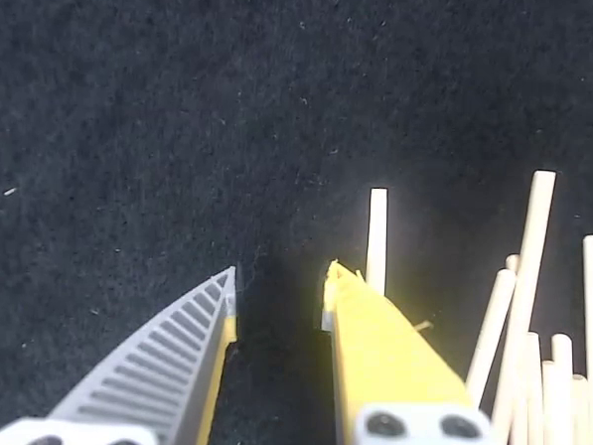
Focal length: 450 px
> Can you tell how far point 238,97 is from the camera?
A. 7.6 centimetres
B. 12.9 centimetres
B. 12.9 centimetres
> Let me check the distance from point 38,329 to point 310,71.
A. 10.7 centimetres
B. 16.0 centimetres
A. 10.7 centimetres
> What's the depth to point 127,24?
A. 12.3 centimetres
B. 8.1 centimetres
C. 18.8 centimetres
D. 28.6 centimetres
A. 12.3 centimetres
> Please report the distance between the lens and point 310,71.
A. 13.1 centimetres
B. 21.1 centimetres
A. 13.1 centimetres
